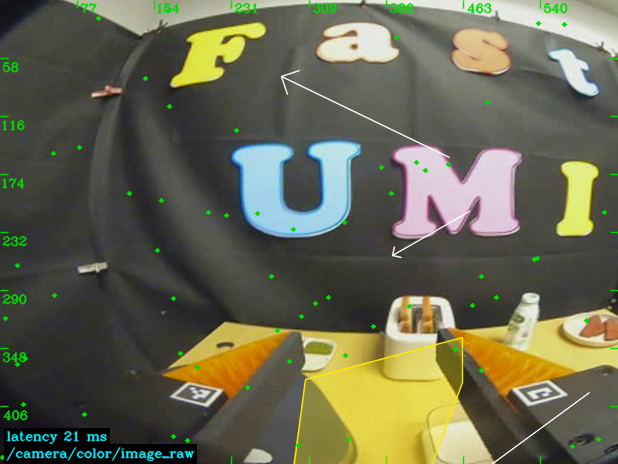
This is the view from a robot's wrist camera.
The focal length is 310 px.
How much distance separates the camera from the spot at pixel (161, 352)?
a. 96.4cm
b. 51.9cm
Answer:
a.
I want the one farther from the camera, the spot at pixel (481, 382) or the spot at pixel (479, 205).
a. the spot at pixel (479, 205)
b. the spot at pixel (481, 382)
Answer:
a.
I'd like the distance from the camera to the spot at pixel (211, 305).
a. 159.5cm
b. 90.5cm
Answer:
b.
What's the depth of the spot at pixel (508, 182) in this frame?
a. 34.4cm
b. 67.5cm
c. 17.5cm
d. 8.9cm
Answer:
b.
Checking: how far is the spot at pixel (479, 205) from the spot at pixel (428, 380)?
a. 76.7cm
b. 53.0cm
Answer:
b.
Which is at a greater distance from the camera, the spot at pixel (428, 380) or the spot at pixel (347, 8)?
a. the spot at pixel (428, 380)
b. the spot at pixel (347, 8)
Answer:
b.
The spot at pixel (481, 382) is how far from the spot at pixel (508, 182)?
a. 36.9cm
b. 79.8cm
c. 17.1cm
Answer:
b.
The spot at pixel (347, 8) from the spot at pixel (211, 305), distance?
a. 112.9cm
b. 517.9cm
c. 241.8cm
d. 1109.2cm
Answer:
a.
